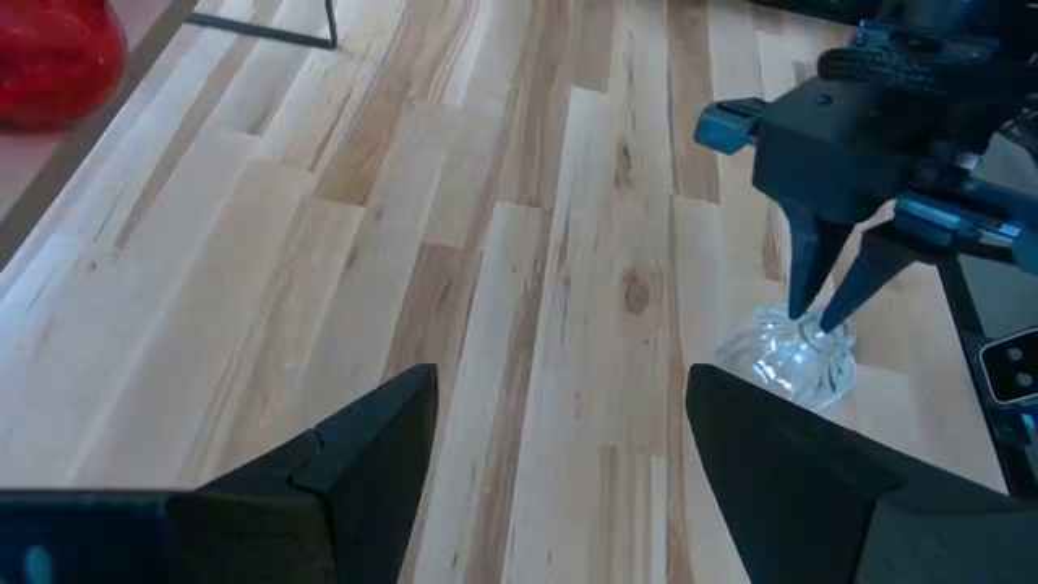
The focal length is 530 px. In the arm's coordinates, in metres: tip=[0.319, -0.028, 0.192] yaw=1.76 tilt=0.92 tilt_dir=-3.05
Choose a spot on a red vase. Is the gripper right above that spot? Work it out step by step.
Red vase: at (62, 39)
Spot straight below the gripper: (492, 533)
Offset right in the image ≈ -0.163 m
Offset up in the image ≈ 0.122 m
Image right, in the arm's axes = (cos(yaw), sin(yaw)) = (cos(1.76), sin(1.76)) = (-0.188, 0.982)
Image up, in the arm's axes = (-sin(yaw), cos(yaw)) = (-0.982, -0.188)
Move = offset right * image right + offset up * image up = -0.163 * (-0.188, 0.982) + 0.122 * (-0.982, -0.188) = (-0.089, -0.183) m
Target = tip + move = (0.319, -0.028) + (-0.089, -0.183) = (0.230, -0.211) m
Distance to move = sqrt((-0.089)^2 + (-0.183)^2) = 0.203 m
Lined up (within 0.02 m)? 0.203 >= 0.02, so no
